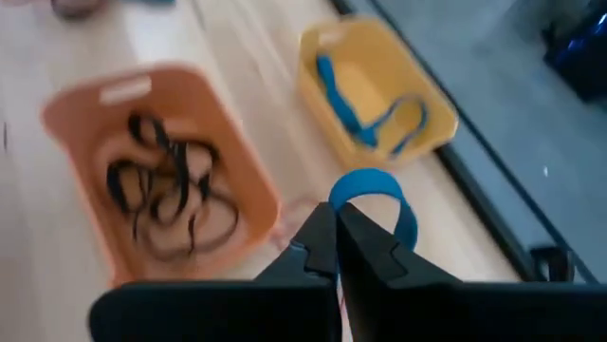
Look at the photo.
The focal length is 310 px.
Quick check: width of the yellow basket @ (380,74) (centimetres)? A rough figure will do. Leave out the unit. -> 15
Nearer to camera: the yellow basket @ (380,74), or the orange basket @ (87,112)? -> orange basket
